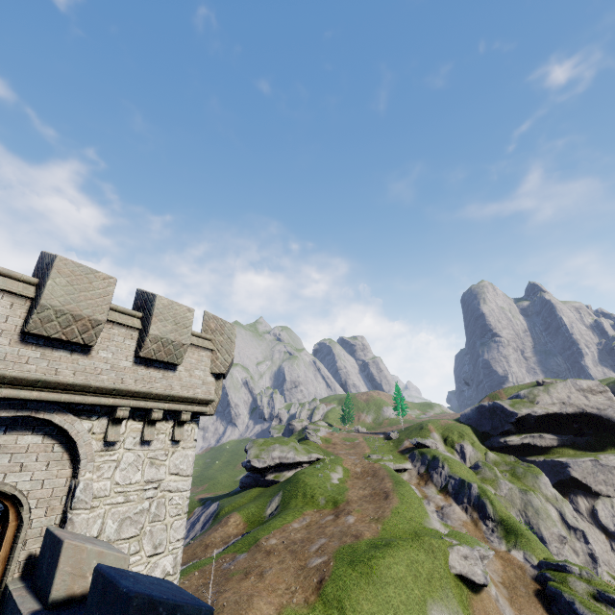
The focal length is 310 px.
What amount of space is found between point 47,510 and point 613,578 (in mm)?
65245

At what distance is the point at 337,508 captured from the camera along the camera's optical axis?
36.6m

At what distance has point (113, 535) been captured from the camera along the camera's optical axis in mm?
7691

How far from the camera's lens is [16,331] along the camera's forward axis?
649cm

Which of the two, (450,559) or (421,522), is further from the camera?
(421,522)

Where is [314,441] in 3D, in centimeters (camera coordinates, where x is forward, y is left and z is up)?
(6244, -146, -2722)

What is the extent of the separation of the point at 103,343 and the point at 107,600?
217 inches

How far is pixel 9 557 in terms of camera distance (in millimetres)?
6289

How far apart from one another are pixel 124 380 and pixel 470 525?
1745 inches

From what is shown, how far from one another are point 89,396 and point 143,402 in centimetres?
138

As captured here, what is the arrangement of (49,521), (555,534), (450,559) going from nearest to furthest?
(49,521)
(450,559)
(555,534)

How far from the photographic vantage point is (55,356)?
6.97 meters

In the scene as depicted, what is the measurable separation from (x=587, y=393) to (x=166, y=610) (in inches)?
3028

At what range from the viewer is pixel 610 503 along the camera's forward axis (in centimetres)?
4838

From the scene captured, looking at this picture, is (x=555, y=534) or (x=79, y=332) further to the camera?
(x=555, y=534)

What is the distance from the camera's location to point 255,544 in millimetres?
31031

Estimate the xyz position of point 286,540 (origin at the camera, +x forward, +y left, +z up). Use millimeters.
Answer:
(30672, 2061, -23244)

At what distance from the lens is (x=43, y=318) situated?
21.6 feet

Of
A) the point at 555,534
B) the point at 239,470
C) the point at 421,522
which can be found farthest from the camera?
the point at 239,470

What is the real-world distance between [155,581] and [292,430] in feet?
253

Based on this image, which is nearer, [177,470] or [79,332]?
[79,332]

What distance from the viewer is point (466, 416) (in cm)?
6781

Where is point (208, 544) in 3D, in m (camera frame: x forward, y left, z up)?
(36.59, 11.84, -28.19)
